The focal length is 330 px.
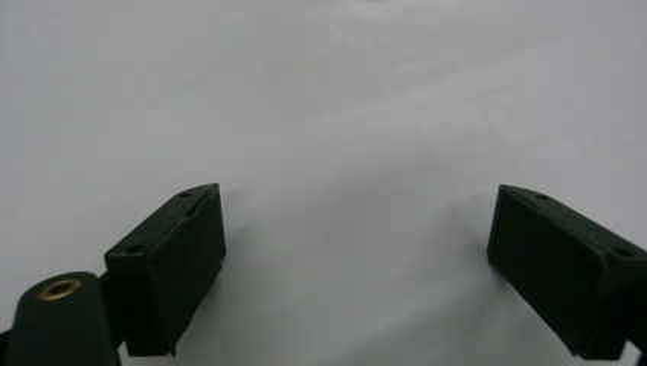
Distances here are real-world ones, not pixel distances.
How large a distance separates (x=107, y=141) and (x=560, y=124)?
0.18 meters

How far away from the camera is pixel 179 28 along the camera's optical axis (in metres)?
0.16

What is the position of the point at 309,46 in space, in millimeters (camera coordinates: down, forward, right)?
(-63, 152, -7)

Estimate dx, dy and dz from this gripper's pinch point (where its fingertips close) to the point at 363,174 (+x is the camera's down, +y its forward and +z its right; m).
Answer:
(-0.011, 0.007, 0.005)

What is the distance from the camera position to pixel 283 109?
135mm

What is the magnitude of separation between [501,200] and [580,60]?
107 millimetres

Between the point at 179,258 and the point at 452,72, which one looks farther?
the point at 452,72

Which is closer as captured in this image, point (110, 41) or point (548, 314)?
point (548, 314)

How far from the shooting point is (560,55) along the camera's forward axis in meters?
0.15

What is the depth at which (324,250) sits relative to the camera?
107 millimetres

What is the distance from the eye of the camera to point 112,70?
148mm

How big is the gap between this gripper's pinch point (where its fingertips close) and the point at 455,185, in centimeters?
3.8

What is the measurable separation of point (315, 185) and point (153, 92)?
0.274 ft

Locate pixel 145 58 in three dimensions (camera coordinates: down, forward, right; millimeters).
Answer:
(-57, 151, -82)

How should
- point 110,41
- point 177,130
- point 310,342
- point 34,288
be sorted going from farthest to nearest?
point 110,41 > point 177,130 > point 310,342 > point 34,288

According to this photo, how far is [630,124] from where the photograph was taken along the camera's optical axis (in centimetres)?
12.8

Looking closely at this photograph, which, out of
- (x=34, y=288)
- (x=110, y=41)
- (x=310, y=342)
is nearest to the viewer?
(x=34, y=288)

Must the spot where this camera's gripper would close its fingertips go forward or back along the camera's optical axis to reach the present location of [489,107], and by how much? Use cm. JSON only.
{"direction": "forward", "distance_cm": 2.0}

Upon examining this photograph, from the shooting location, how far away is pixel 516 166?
0.394 feet

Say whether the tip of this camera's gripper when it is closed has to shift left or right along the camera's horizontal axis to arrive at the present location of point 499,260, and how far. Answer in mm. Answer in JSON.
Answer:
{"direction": "right", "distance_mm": 39}

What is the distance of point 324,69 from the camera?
5.71 inches

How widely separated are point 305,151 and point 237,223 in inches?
1.43

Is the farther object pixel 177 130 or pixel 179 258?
pixel 177 130

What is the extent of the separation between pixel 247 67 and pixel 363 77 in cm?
5.1

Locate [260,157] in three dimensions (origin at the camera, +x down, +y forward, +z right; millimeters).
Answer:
(-10, 125, -24)

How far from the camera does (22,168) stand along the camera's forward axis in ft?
0.41

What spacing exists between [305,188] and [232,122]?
42mm
